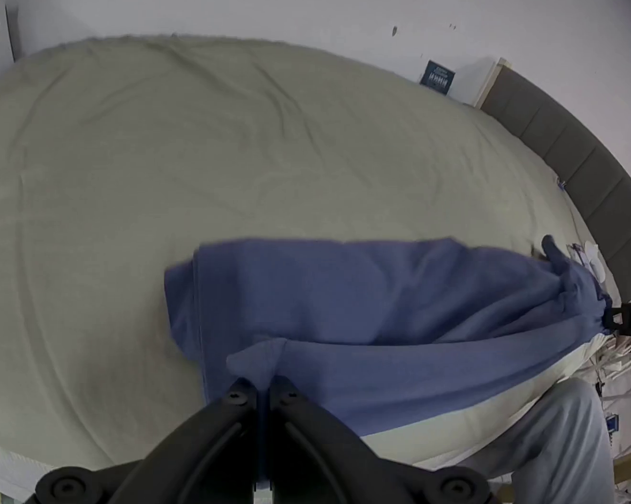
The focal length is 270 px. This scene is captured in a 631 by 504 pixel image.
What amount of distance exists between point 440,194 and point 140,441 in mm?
398

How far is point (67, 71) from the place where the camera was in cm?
30.9

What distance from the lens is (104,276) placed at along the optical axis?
14.5 centimetres

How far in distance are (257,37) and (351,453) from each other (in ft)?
3.874

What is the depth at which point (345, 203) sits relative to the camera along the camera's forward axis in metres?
0.258

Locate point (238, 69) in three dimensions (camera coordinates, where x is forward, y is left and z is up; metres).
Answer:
(0.421, 0.127, 0.345)

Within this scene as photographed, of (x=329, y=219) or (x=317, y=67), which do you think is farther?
(x=317, y=67)

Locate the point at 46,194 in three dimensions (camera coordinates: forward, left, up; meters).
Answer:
(0.157, 0.239, 0.058)

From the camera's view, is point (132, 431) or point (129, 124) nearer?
point (132, 431)

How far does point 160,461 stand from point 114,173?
0.804ft

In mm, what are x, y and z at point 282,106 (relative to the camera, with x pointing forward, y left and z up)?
(352, 40, 209)

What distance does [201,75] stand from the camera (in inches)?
14.42

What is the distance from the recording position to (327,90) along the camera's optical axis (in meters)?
0.460

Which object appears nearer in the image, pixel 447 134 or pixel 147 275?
pixel 147 275

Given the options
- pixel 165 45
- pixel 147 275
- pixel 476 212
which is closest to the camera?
pixel 147 275

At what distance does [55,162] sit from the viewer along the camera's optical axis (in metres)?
0.178

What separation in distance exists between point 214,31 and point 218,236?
104.3 centimetres

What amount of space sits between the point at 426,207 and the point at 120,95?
0.437 meters

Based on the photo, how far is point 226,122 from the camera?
28.6 centimetres

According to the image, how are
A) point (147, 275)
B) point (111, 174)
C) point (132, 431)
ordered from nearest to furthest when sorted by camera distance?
point (132, 431), point (147, 275), point (111, 174)

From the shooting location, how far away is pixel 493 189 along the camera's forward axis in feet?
1.460

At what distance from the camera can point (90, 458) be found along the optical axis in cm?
8.3

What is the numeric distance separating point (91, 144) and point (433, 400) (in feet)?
1.285
